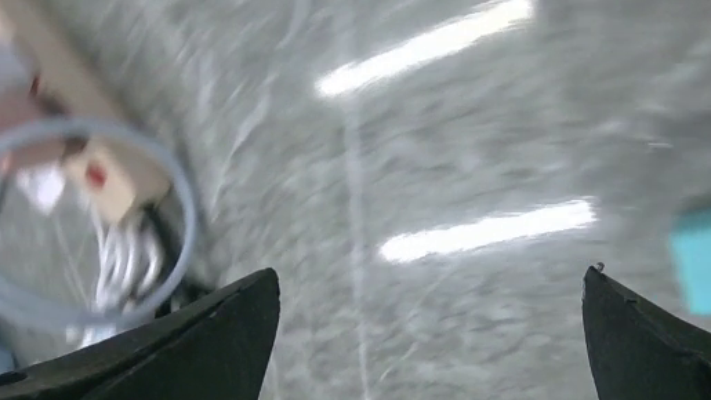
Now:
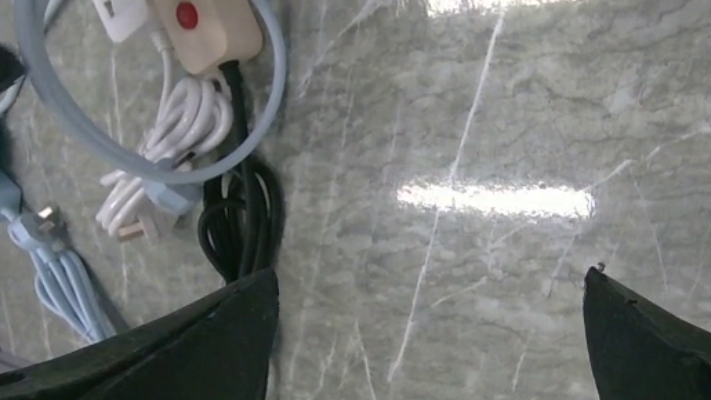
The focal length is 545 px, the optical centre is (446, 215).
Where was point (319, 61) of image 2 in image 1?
[220, 184]
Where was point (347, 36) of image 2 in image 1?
[235, 157]
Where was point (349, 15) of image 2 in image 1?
[232, 139]
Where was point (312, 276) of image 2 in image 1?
[274, 376]
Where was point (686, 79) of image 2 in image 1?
[515, 129]
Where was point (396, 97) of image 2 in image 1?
[290, 201]
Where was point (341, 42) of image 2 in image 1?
[232, 163]
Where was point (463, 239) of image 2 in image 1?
[385, 313]
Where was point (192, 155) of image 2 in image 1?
[135, 292]
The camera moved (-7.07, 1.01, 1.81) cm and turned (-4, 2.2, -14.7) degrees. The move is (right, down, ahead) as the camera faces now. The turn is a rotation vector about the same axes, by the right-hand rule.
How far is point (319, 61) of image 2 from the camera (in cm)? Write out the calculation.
Same point in image 1: (220, 184)
Lens distortion: small
Corrected for the turn = (220, 184) rotated by (4, -2.2, 14.7) degrees = (214, 84)
Parallax in x = 214 - 319 = -105 px
Pixels from centre = 214 - 446 = -232 px
Depth = (focal length * move right - pixels from centre * move ahead) / parallax = (545 * (-7.07) - (-232) * 1.81) / (-105) = (-3853.15 - (-419.92)) / (-105) = -3433.23 / (-105) = 32.7 cm
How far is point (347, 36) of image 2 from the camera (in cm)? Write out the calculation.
Same point in image 1: (235, 157)
Lens distortion: small
Corrected for the turn = (235, 157) rotated by (4, -2.2, 14.7) degrees = (235, 61)
Parallax in x = 235 - 347 = -112 px
Pixels from centre = 235 - 446 = -211 px
Depth = (focal length * move right - pixels from centre * move ahead) / parallax = (545 * (-7.07) - (-211) * 1.81) / (-112) = (-3853.15 - (-381.91)) / (-112) = -3471.24 / (-112) = 31.0 cm
